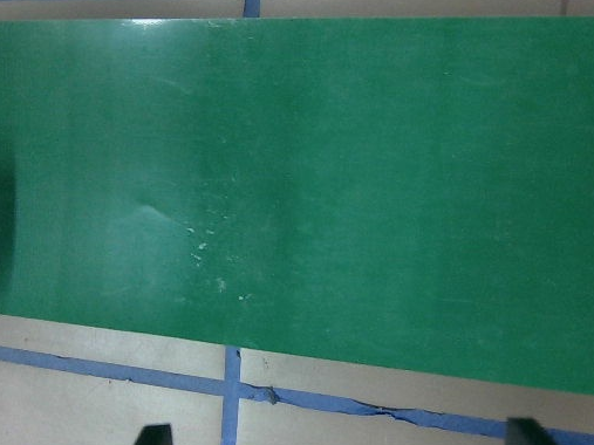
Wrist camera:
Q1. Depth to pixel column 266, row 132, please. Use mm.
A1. 245 mm

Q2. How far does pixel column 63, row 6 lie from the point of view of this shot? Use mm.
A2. 340 mm

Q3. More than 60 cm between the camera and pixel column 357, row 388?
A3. No

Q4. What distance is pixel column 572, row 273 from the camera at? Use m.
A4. 0.218 m

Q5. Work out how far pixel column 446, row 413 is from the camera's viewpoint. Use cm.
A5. 30.0 cm

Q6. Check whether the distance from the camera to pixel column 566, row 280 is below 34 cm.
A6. Yes

